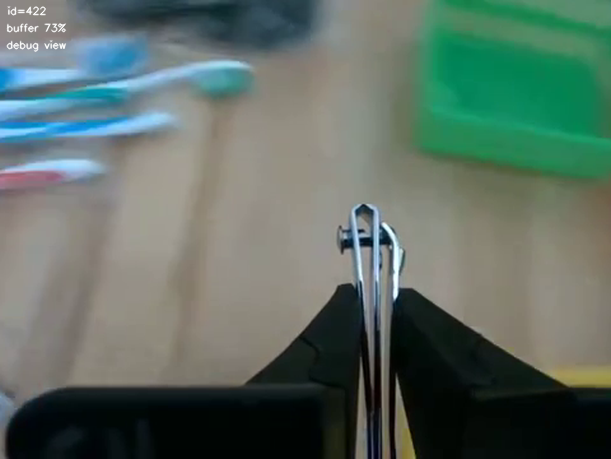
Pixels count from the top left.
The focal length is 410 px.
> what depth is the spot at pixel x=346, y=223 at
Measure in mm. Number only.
227
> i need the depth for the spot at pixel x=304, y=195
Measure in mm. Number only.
230
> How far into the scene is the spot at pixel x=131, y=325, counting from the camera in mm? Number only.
203
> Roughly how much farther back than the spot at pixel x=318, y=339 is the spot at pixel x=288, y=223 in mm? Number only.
150
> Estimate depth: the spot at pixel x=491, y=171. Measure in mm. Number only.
244
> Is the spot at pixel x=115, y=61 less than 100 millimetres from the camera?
nope
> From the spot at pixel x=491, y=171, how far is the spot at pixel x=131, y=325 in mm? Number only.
216
